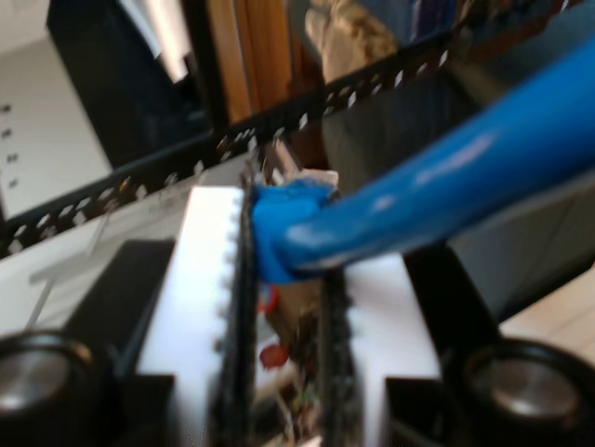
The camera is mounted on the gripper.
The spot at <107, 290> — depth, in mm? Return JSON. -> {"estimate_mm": 82}
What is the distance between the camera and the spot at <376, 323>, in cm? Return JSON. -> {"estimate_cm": 7.7}
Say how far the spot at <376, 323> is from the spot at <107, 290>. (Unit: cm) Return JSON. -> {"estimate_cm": 3.9}
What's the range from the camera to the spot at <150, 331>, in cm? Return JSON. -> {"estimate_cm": 7.5}
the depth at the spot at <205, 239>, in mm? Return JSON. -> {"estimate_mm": 92}
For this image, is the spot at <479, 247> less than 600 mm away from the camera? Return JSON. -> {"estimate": false}
